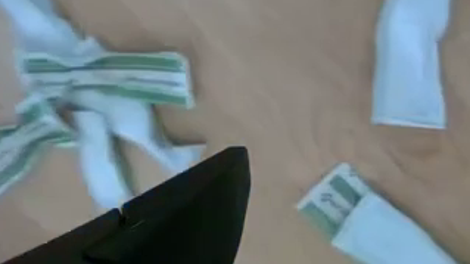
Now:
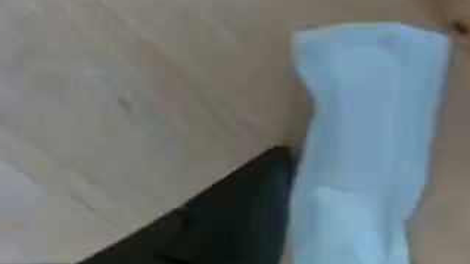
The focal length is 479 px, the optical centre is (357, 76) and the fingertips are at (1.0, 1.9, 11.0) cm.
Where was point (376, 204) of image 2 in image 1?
[421, 31]
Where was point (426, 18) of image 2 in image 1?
out of view
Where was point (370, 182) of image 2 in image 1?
[419, 18]
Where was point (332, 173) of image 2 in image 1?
[399, 12]
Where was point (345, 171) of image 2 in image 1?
[406, 12]
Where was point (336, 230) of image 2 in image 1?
[400, 46]
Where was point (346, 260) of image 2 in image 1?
[404, 64]
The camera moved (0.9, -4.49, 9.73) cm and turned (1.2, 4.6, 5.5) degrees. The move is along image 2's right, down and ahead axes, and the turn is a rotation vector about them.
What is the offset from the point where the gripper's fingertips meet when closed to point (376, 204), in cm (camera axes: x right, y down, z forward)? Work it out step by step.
Same point in image 1: (421, 31)
Lens distortion: small
Without the rotation = (421, 31) rotated by (-1.2, -4.6, -5.5) degrees = (378, 37)
Disparity in y = 37 - 204 = -167 px
Pixels from centre = 37 - 76 = -39 px
Depth = (focal length * move down - pixels from centre * move ahead) / disparity = (479 * (-4.49) - (-39) * 9.73) / (-167) = (-2150.71 - (-379.47)) / (-167) = -1771.24 / (-167) = 10.6 cm
Right of the camera = (x - centre x) * depth / focal length = (376 - 357) * 10.6 / 479 = 0.4 cm
Down from the camera = (y - centre y) * depth / focal length = (204 - 76) * 10.6 / 479 = 2.8 cm
Offset = (right, down, depth) - fingertips = (0.4, 2.8, 10.6) - (1.0, 1.9, 11.0) = (-0.6, 0.9, -0.4) cm
Between the fingers? yes
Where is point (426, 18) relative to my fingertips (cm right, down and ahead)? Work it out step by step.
Same point in image 1: out of view, so can't triangulate
Estimated depth ~ 10.0 cm
Right of the camera = (x - centre x) * depth / focal length = (426 - 357) * 10.0 / 479 = 1.4 cm
Down from the camera = (y - centre y) * depth / focal length = (18 - 76) * 10.0 / 479 = -1.2 cm
Offset = (right, down, depth) - fingertips = (1.4, -1.2, 10.0) - (1.0, 1.9, 11.0) = (0.4, -3.1, -1.0) cm
Between the fingers? no
